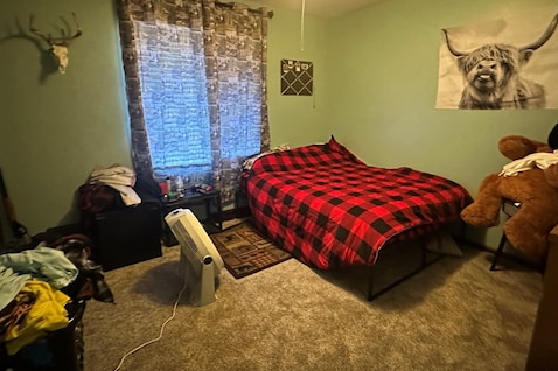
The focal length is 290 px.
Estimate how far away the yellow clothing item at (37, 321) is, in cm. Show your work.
Edge pixels: (8, 354), (69, 297)
True span ≈ 32.5 cm
Span in pixels = √((69 − 8)² + (354 − 297)²) = 83 px
Depth = focal length × true span ÷ span in pixels = 290 × 32.5 ÷ 83 = 113.6 cm
